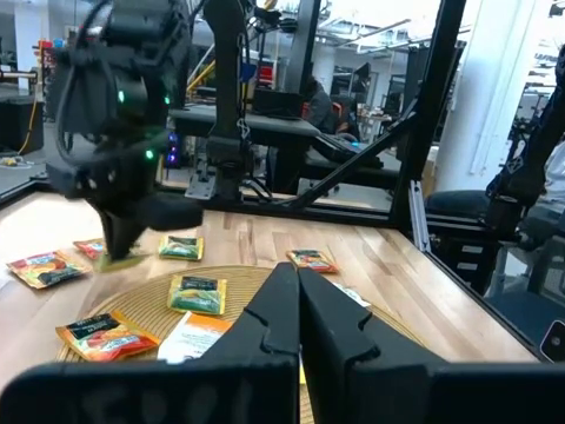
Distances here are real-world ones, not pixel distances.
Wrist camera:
* **distance pixel (x=265, y=246) to pixel (x=224, y=289):** 178 mm.
* **distance camera to pixel (x=224, y=107):** 679 mm.
* **pixel (x=224, y=289) vs pixel (x=482, y=125) nearer camera:** Pixel (x=224, y=289).
